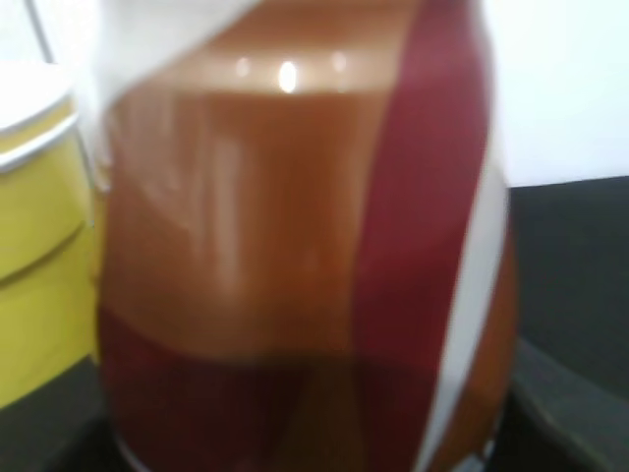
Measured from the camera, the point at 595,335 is 0.155 metres away.
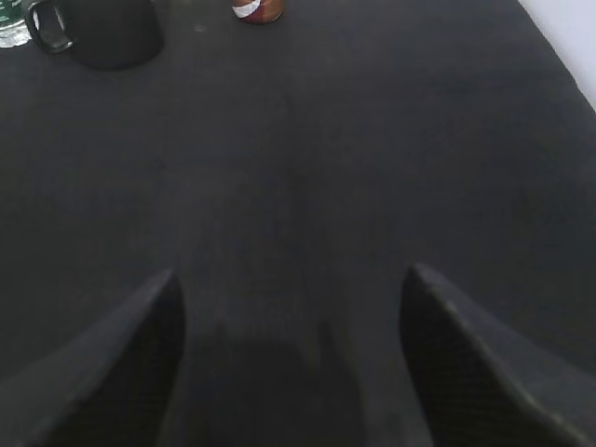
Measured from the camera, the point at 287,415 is 0.245 metres away.
